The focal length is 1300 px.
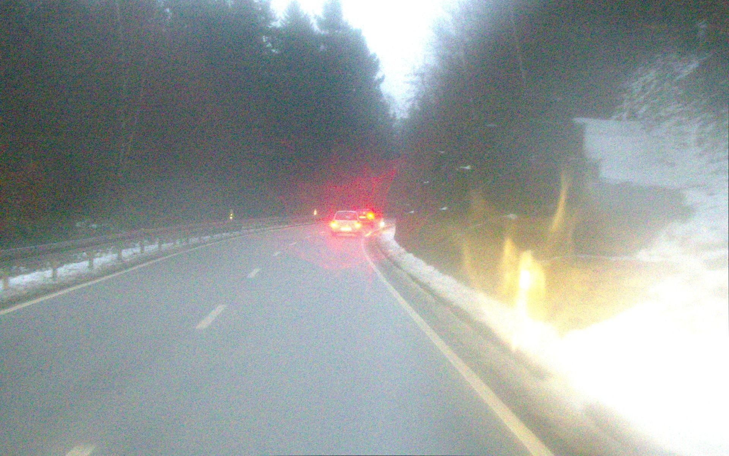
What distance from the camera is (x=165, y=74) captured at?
58.1 metres

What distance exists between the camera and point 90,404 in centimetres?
1006

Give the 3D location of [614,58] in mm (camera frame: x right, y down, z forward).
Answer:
(8457, -5475, 43490)

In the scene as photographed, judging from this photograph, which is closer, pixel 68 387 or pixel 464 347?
pixel 68 387

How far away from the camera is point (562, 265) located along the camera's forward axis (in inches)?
584

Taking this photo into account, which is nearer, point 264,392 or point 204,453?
point 204,453

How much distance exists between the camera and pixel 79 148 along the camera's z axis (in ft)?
170

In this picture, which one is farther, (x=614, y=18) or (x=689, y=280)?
(x=614, y=18)

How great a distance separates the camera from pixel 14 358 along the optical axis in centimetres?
1289

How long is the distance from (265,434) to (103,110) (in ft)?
143

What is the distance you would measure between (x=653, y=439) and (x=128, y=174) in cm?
4485

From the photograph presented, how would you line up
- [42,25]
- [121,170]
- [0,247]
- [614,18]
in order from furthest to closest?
1. [121,170]
2. [42,25]
3. [614,18]
4. [0,247]

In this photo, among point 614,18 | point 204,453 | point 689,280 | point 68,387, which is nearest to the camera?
point 204,453

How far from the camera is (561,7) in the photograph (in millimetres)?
41697

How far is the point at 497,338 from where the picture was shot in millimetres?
15450

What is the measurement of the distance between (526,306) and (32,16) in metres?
30.2

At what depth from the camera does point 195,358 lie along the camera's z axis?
44.1 ft

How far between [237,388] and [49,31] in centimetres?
2704

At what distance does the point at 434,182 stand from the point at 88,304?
82.9 ft

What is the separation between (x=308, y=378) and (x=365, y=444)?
3370 mm

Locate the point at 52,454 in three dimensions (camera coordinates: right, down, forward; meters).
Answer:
(-1.90, 1.41, 7.99)

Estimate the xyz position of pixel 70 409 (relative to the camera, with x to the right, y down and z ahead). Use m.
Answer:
(-2.22, 1.40, 9.88)

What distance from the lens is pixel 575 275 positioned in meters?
14.6
